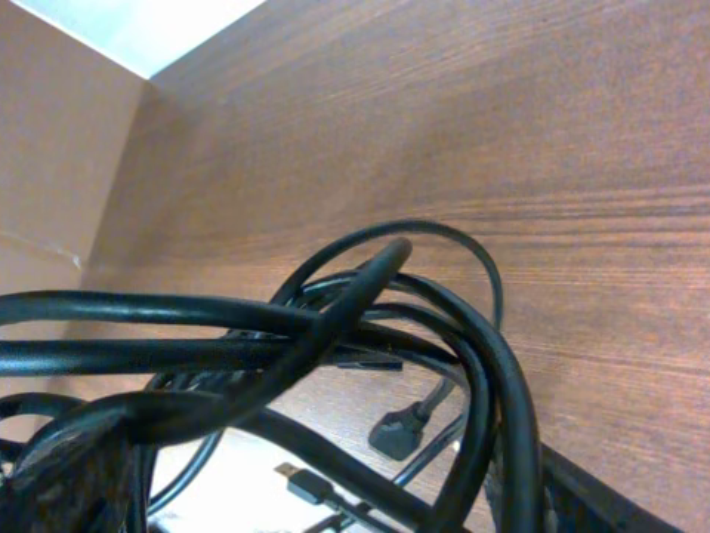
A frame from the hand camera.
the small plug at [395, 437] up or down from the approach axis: down
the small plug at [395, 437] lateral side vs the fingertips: right
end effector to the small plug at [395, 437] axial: 7.2 inches
